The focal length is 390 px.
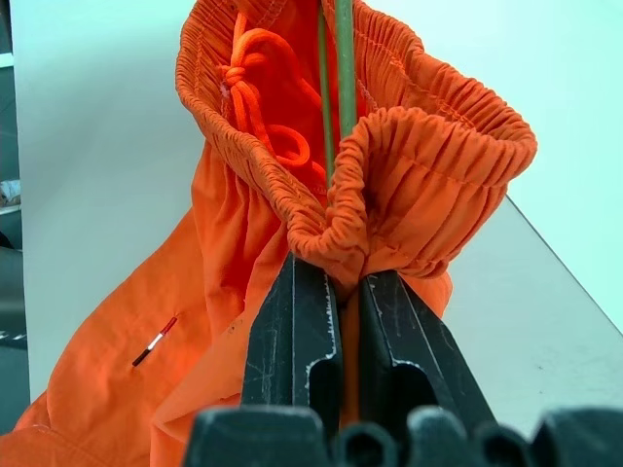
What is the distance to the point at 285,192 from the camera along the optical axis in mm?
79

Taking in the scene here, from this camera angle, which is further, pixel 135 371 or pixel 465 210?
pixel 135 371

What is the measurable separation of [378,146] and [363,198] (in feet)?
0.04

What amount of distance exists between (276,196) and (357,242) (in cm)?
2.1

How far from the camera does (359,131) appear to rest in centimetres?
6.8

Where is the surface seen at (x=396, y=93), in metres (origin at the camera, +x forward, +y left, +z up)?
(0.110, -0.026, 0.040)

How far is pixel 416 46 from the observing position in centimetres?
11.0

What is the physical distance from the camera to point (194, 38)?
0.14 metres

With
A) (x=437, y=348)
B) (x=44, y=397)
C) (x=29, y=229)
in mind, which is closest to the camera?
(x=437, y=348)

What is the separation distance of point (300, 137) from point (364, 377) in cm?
10.3

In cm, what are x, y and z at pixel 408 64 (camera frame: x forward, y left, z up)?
(10.8, -2.9, 4.7)

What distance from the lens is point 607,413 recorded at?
0.05 meters

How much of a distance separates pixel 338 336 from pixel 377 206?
0.088ft

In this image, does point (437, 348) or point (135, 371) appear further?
point (135, 371)

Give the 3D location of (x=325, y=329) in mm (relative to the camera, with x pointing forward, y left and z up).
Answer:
(63, -3, -16)

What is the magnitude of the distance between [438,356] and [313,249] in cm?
2.7

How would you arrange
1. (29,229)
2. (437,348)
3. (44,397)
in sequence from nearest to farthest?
1. (437,348)
2. (44,397)
3. (29,229)

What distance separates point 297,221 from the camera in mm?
74

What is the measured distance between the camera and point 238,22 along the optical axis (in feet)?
0.47

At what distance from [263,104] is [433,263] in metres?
0.10

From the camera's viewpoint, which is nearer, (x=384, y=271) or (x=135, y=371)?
(x=384, y=271)

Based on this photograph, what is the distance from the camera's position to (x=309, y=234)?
7.2 centimetres

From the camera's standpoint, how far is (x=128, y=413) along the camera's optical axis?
7.55 inches
